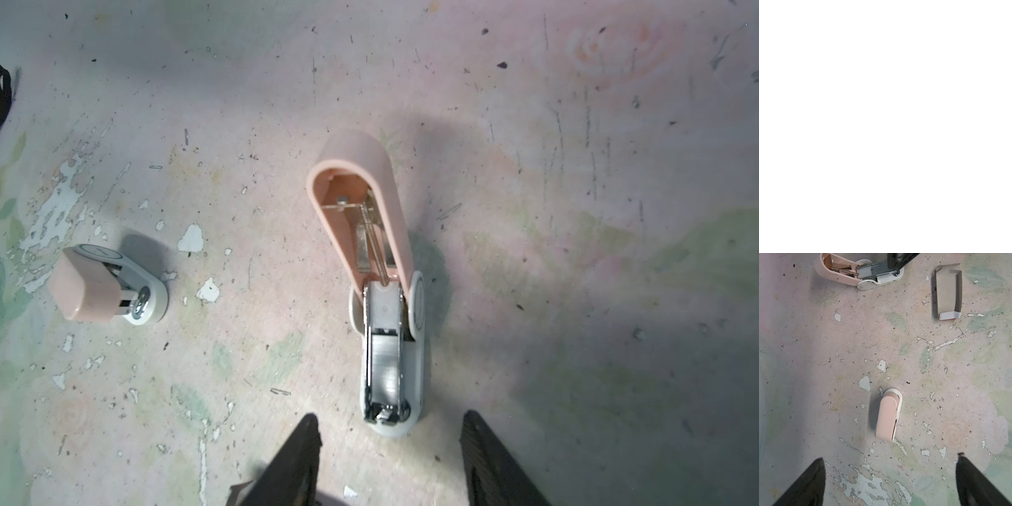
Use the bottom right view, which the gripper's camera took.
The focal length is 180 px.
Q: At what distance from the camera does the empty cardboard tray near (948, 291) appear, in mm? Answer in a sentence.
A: The empty cardboard tray near (948, 291) lies at roughly 236 mm from the camera.
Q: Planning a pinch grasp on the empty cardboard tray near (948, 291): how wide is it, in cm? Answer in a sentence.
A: Side to side, the width of the empty cardboard tray near (948, 291) is about 3.2 cm.
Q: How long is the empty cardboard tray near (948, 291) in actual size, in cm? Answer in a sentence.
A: The maximum extent of the empty cardboard tray near (948, 291) is roughly 6.9 cm.
